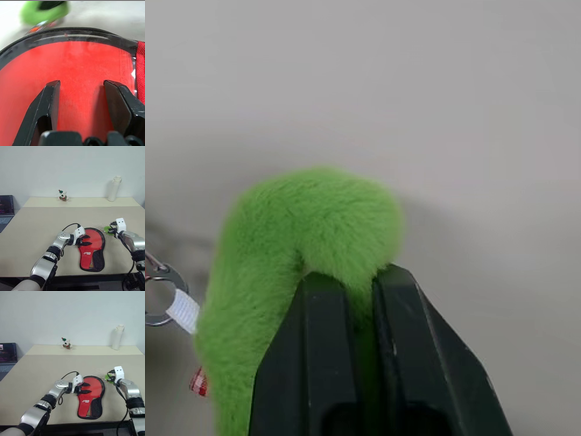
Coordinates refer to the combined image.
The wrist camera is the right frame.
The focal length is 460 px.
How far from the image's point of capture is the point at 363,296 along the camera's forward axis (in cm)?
8.1

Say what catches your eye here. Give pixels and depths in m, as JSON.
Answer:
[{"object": "small metal clip", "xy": [175, 277], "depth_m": 0.114}]

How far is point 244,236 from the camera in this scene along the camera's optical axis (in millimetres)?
96

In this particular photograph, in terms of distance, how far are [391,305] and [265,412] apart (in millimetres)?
26

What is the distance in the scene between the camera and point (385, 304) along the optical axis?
75mm

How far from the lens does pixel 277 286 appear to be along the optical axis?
90mm

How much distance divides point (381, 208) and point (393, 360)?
1.42 inches

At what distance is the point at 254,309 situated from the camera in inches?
3.54

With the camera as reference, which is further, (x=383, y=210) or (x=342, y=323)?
(x=383, y=210)

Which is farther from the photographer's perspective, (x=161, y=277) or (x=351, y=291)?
(x=161, y=277)

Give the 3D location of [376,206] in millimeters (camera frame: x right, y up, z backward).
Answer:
(3, 2, -95)

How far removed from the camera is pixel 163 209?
128mm

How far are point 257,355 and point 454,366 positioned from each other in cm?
3.8

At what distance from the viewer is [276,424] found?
5.9 cm

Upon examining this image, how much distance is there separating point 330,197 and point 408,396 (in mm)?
45

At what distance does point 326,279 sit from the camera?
0.081 metres

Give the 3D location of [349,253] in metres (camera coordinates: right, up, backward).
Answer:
(-0.003, -0.007, -0.086)
